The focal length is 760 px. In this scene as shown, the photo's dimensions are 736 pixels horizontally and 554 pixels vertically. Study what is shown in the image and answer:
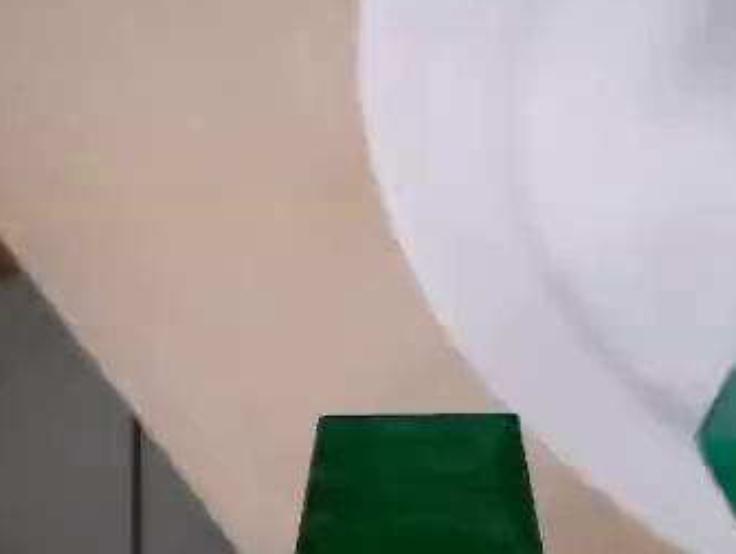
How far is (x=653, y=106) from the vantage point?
14.3 cm

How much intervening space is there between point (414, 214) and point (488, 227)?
18 millimetres

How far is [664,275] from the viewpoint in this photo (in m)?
0.160

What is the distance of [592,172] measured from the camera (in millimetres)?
157

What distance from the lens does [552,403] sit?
18.7 cm

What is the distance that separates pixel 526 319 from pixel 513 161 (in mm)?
38

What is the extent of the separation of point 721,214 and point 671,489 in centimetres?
7.2

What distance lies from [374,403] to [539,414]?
83 mm

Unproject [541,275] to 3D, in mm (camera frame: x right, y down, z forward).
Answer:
(39, 0, 174)

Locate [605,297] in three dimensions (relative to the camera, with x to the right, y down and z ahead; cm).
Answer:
(5.1, 0.5, 17.0)

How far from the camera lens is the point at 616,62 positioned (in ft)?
0.465

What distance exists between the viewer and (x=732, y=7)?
126mm

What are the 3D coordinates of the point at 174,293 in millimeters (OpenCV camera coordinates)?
(-79, 7, 307)

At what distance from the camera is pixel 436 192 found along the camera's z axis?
0.173 metres

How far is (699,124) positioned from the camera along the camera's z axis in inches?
5.52

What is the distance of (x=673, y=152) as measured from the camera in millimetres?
146
